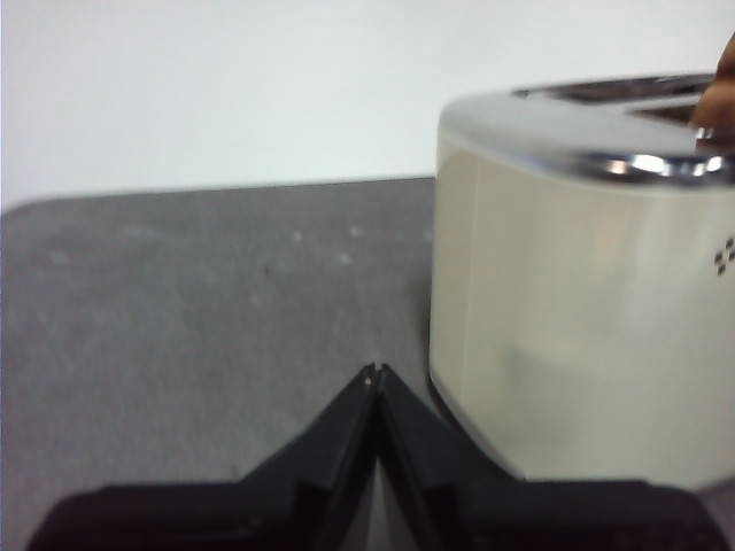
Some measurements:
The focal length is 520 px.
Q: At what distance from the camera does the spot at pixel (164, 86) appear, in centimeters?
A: 63.3 cm
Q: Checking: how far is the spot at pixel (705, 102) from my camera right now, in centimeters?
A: 19.7 cm
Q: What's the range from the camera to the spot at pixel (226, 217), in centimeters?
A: 59.9 cm
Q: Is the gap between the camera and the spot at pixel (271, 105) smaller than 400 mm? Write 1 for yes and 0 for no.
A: 0
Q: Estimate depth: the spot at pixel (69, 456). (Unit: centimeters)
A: 28.9 cm
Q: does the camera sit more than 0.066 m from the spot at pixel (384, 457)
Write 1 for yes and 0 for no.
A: 1
